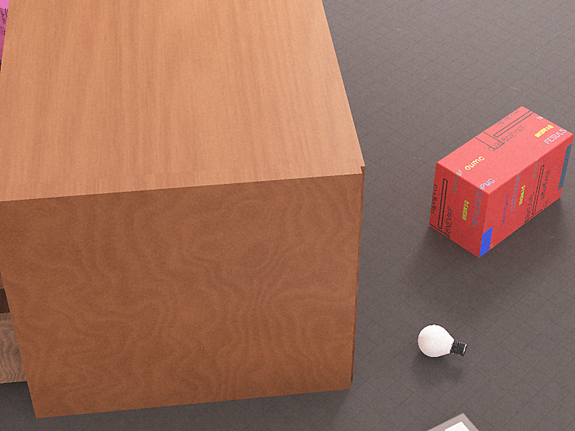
what depth is the bulb near x=439, y=342 at
960 mm
Please report the distance between the lens and the box near x=499, y=180.
1028 mm
So how far is the bulb near x=439, y=342 from the box near x=499, y=180?
168 mm
depth from camera for the spot at pixel x=484, y=210
1030 mm
